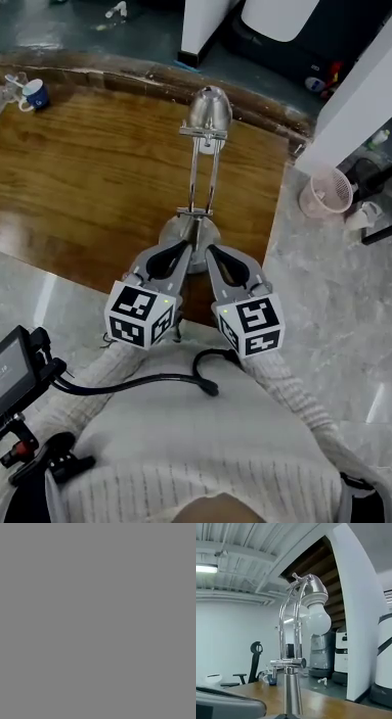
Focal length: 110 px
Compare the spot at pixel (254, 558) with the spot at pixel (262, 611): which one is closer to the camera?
The spot at pixel (254, 558)

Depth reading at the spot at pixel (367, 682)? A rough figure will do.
About 1.2 metres

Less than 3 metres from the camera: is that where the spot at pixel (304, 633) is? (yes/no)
No

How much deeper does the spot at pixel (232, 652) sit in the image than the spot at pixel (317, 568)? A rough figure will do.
About 0.4 metres

